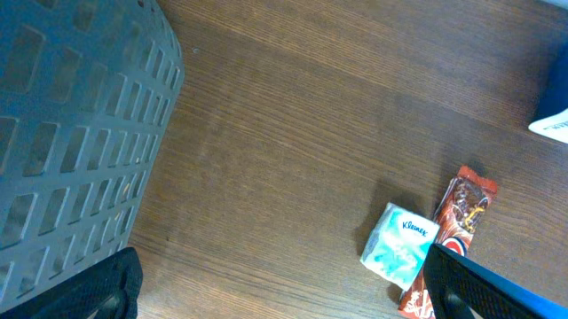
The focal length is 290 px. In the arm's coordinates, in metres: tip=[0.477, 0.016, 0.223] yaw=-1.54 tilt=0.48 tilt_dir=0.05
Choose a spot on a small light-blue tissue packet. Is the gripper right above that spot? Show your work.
Small light-blue tissue packet: pixel (403, 234)
Going straight down, the gripper lands at: (285, 194)
Error right in the image: about 0.121 m
Error up in the image: about -0.038 m
Image right, in the arm's axes = (cos(yaw), sin(yaw)) = (cos(-1.54), sin(-1.54)) = (0.031, -1.000)
Image up, in the arm's axes = (-sin(yaw), cos(yaw)) = (1.000, 0.031)
Move = error right * image right + error up * image up = 0.121 * (0.031, -1.000) + (-0.038) * (1.000, 0.031) = (-0.034, -0.122) m
Goal = tip + move = (0.477, 0.016) + (-0.034, -0.122) = (0.443, -0.106) m
Distance to move = sqrt((-0.034)^2 + (-0.122)^2) = 0.127 m
Lined up (within 0.02 m)? 0.127 >= 0.02, so no
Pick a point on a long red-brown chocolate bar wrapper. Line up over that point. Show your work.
Long red-brown chocolate bar wrapper: pixel (472, 190)
Going straight down, the gripper lands at: (285, 194)
Error right in the image: about 0.194 m
Error up in the image: about 0.007 m
Image right, in the arm's axes = (cos(yaw), sin(yaw)) = (cos(-1.54), sin(-1.54)) = (0.031, -1.000)
Image up, in the arm's axes = (-sin(yaw), cos(yaw)) = (1.000, 0.031)
Move = error right * image right + error up * image up = 0.194 * (0.031, -1.000) + 0.007 * (1.000, 0.031) = (0.013, -0.194) m
Goal = tip + move = (0.477, 0.016) + (0.013, -0.194) = (0.490, -0.178) m
Distance to move = sqrt(0.013^2 + (-0.194)^2) = 0.194 m
Lined up before the move (within 0.02 m)? 0.194 >= 0.02, so no
